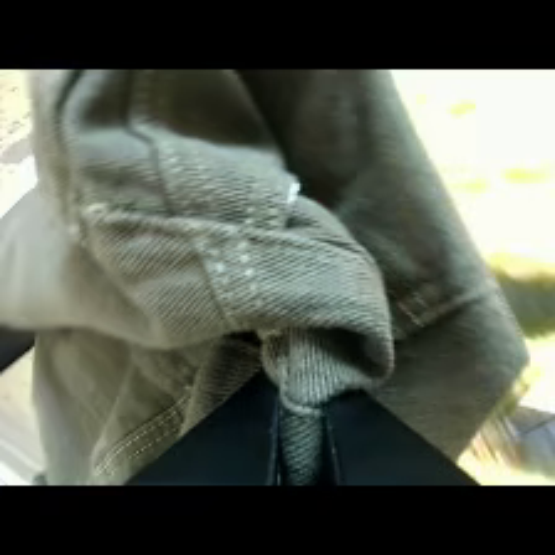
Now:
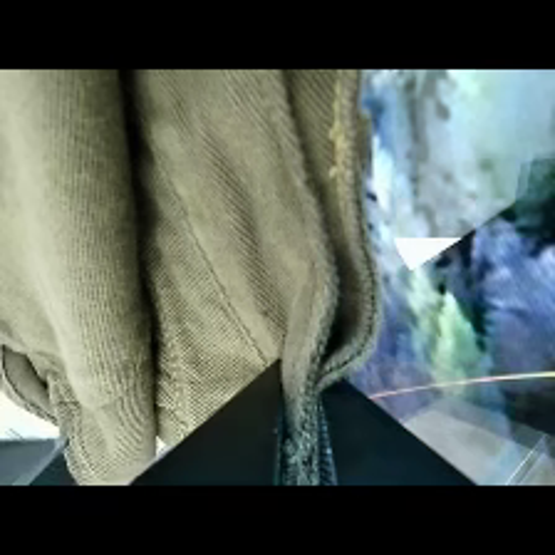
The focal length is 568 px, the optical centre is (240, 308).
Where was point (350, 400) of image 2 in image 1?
on the gripper
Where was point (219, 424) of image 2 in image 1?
on the gripper
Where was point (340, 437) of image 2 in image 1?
on the gripper
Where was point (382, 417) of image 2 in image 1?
on the gripper
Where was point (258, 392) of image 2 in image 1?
on the gripper
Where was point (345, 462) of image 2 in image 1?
on the gripper
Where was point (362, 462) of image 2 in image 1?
on the gripper
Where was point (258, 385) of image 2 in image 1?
on the gripper
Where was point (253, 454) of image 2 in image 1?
on the gripper
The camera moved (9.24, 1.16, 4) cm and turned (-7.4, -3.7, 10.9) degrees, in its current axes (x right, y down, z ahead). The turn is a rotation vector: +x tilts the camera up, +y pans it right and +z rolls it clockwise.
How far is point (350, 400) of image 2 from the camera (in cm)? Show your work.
Same point in image 1: it moves with the camera, so can't triangulate
Depth ≈ 13.5 cm
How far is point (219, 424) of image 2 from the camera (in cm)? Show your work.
Same point in image 1: it moves with the camera, so can't triangulate
Depth ≈ 12.0 cm
